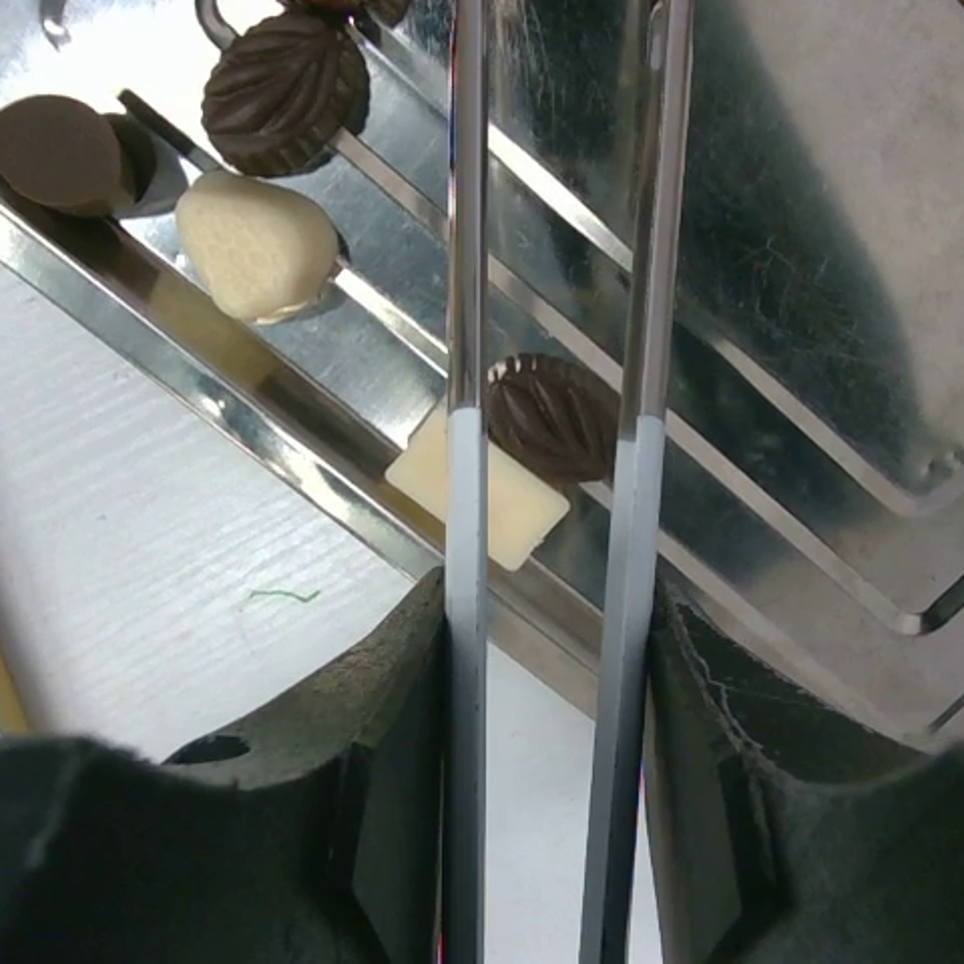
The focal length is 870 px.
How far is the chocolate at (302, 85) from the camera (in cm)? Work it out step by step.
True size ≈ 3.4 cm
Endpoints: (212, 140), (358, 52)
Size in pixels = √((358 − 212)² + (140 − 52)²) = 170 px
Distance = focal length × true size ÷ size in pixels = 870 × 3.4 ÷ 170 = 17.4 cm
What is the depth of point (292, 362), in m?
0.20
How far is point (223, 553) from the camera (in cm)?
21.0
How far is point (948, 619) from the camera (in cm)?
21.5
